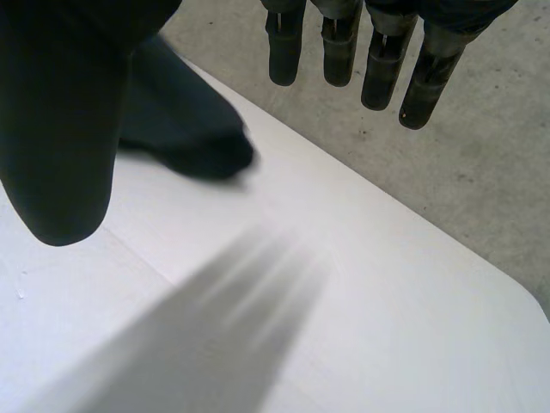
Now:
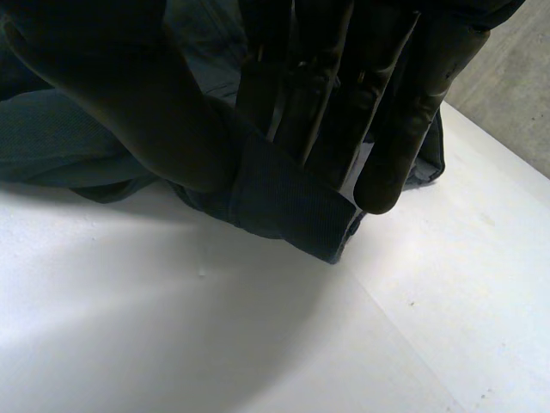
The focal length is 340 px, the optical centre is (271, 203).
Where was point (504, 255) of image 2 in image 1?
[280, 227]
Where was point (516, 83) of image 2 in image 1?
[301, 88]
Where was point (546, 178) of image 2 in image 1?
[334, 158]
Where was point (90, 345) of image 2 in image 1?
out of view
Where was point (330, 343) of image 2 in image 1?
[131, 317]
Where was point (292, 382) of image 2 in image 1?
[101, 347]
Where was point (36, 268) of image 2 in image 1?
out of view
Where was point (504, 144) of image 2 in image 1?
[304, 135]
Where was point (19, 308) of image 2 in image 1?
out of view
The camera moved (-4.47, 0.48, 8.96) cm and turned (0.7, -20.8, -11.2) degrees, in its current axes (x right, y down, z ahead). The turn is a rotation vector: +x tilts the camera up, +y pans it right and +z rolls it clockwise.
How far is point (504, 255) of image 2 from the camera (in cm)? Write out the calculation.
Match in image 1: (280, 227)
Lens distortion: small
Corrected for the turn = (280, 227) rotated by (-0.7, 20.8, 11.2) degrees = (404, 247)
Parallax in x = 404 - 504 = -100 px
Pixels from centre = 404 - 271 = 133 px
Depth = (focal length * move right - pixels from centre * move ahead) / parallax = (340 * (-4.47) - 133 * 8.96) / (-100) = (-1519.8 - 1191.68) / (-100) = -2711.48 / (-100) = 27.1 cm
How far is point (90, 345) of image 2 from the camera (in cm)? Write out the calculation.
Match in image 1: out of view, so can't triangulate
Estimated depth: about 11.0 cm
